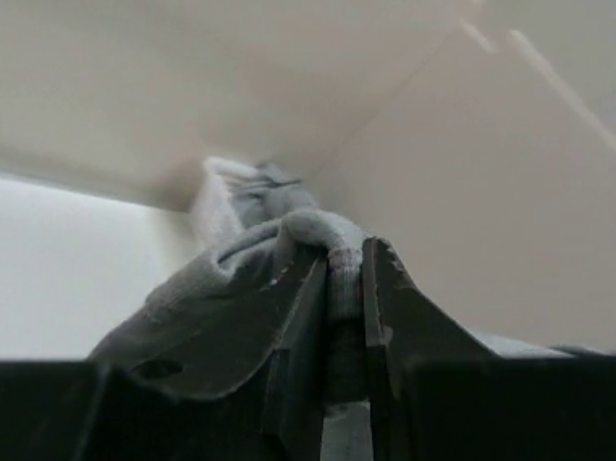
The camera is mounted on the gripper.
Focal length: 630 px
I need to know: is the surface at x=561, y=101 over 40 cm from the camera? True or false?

true

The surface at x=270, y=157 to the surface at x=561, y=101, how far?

46.9 cm

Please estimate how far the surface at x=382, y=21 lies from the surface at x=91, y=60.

40.9 cm

